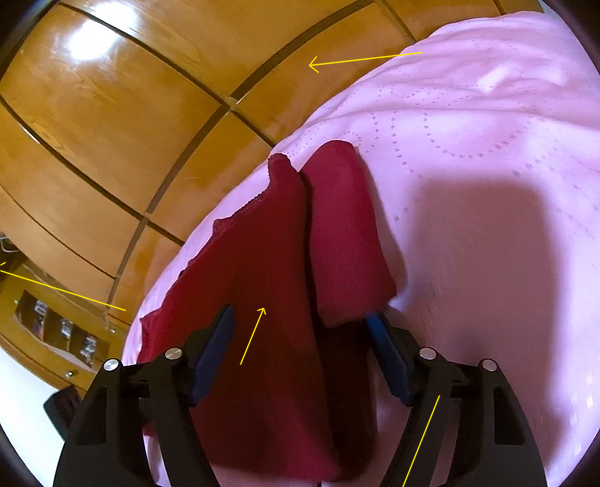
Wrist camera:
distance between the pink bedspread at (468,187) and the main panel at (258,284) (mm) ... 140
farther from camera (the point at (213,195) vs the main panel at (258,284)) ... point at (213,195)
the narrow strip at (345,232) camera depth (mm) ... 130
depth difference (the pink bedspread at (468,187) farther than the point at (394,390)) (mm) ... 32
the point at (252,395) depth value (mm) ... 104
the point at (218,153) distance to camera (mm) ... 443
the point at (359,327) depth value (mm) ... 112
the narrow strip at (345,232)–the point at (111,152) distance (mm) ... 576
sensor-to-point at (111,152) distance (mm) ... 376
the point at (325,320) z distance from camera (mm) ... 117
